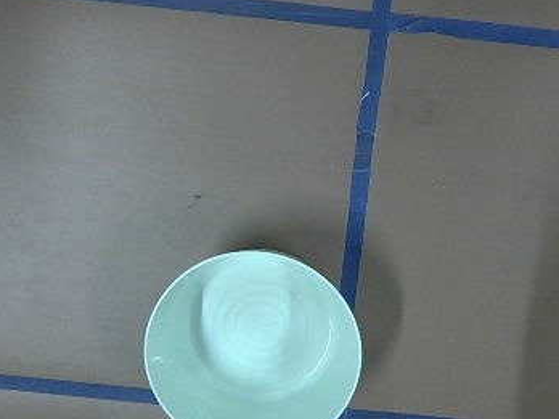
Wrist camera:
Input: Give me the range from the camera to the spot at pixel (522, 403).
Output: It's 45.4 centimetres away.
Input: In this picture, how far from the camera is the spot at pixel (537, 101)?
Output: I'd estimate 41.4 centimetres.
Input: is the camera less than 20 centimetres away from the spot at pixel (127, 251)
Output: No
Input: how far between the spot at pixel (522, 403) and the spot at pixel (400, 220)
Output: 14.0 centimetres
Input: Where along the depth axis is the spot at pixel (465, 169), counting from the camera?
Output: That's 42.5 centimetres.
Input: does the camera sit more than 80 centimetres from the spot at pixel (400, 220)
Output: No
